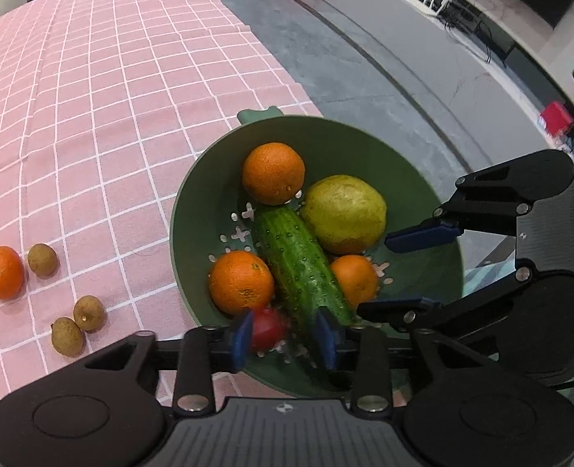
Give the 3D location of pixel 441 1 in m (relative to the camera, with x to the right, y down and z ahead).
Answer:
(0.795, -1.202, 1.070)

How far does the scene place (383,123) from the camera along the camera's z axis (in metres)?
1.015

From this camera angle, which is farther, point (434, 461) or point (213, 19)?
point (213, 19)

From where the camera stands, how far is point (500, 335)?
9.5 cm

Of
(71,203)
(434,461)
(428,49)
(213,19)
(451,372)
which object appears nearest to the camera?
(434,461)

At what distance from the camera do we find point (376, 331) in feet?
0.324

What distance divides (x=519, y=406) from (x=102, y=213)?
28.8 centimetres

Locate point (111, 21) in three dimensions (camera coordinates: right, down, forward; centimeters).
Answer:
(-30.5, -37.3, 36.7)

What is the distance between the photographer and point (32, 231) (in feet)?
0.666

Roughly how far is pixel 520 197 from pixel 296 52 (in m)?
1.238

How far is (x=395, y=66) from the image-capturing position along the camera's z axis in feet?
4.136

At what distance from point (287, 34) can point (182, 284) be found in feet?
4.621

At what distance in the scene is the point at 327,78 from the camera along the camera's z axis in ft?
3.514

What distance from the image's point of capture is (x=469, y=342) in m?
0.107

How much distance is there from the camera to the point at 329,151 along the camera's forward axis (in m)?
0.236

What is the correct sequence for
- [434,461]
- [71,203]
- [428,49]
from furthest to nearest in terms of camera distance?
[428,49]
[71,203]
[434,461]

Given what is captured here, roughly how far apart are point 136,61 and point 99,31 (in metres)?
0.155

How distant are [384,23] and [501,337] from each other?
5.584 feet

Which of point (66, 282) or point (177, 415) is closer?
point (177, 415)

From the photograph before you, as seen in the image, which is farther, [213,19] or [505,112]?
[505,112]

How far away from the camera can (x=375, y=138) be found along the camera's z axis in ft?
0.748

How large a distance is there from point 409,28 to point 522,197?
4.956 feet

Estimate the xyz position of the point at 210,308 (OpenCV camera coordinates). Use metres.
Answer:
(-0.046, 0.045, 0.175)
